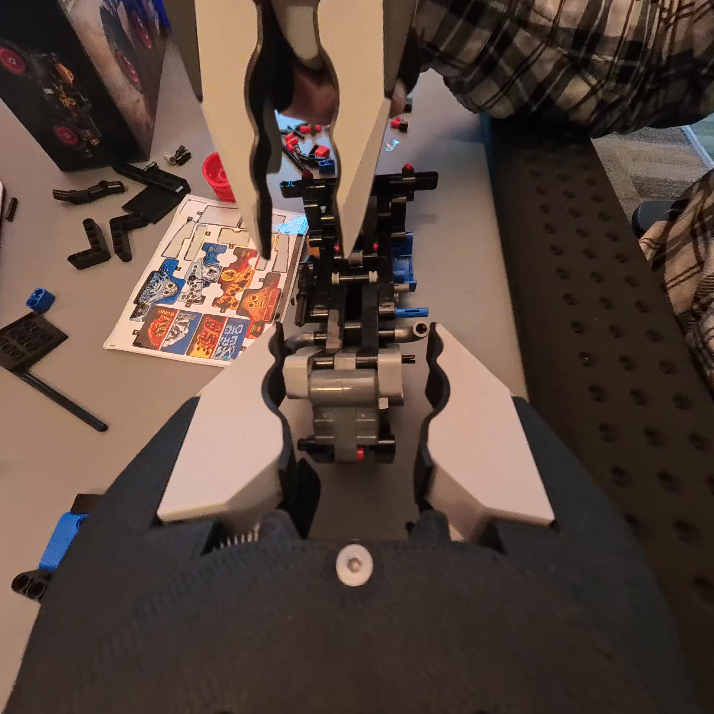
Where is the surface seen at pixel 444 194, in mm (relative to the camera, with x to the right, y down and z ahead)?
(78, -144, 266)

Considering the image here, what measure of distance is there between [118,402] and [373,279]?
16.2cm

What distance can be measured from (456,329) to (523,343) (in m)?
0.044

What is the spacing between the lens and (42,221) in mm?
231

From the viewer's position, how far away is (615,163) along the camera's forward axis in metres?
1.520

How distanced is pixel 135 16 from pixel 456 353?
44.5 cm

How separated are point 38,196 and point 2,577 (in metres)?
0.271

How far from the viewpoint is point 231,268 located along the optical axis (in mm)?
220

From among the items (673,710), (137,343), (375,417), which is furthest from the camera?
(137,343)

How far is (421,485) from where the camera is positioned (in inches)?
2.94

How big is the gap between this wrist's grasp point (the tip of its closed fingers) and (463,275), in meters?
0.120

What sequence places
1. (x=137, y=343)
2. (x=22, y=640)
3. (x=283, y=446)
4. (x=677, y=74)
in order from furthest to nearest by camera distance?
(x=677, y=74), (x=137, y=343), (x=22, y=640), (x=283, y=446)

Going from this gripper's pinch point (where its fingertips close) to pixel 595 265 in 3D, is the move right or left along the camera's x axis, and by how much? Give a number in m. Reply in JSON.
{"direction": "right", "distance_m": 0.166}

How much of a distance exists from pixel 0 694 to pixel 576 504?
22.3 centimetres

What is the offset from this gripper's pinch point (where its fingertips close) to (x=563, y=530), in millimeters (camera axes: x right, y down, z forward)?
(40, 49, -94)

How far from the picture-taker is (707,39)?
21.0 centimetres

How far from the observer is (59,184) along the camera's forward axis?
250 millimetres

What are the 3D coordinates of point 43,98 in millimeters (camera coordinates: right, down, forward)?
(-225, -186, 215)

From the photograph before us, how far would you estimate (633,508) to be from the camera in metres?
0.142

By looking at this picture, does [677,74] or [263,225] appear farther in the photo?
[677,74]

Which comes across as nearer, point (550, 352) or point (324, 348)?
point (324, 348)

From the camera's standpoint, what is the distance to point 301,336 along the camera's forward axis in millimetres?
146

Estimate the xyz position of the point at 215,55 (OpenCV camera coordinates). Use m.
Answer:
(-0.056, -0.120, 0.119)

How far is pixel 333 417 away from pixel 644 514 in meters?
0.158

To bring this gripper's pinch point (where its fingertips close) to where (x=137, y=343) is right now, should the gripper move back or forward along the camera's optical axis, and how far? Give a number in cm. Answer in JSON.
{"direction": "forward", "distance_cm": 3.6}

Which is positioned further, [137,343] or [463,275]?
[463,275]

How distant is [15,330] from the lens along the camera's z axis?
185 millimetres
